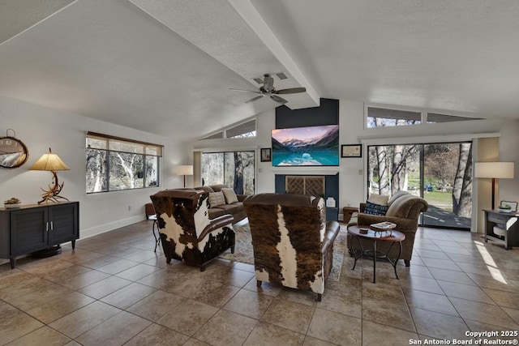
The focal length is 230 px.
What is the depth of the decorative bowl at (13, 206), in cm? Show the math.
Edge pixels: (3, 206), (21, 205)
Physical size ≈ 25.5 cm
Apparent size = √((21 − 3)² + (206 − 205)²) = 18 px
Distance from the camera = focal length × physical size / apparent size = 230 × 25.5 / 18 = 325.8 cm
